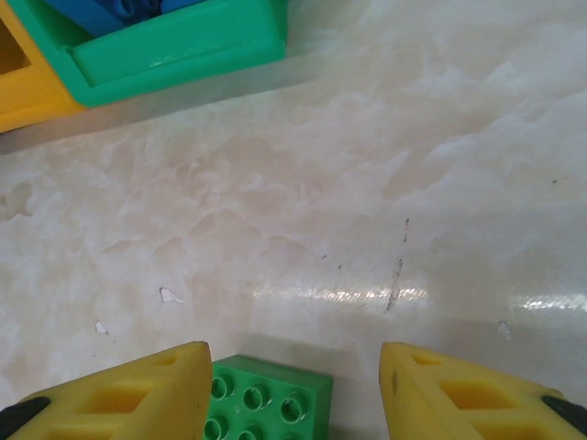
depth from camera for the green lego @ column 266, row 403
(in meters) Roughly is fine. 0.14 m
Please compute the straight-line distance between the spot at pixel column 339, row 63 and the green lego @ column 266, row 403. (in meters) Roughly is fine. 0.15 m
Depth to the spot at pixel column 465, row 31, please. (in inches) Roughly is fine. 6 in
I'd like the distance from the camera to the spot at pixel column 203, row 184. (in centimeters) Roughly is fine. 19 cm
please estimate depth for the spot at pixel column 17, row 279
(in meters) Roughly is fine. 0.24 m
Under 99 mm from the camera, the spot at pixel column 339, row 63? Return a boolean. false
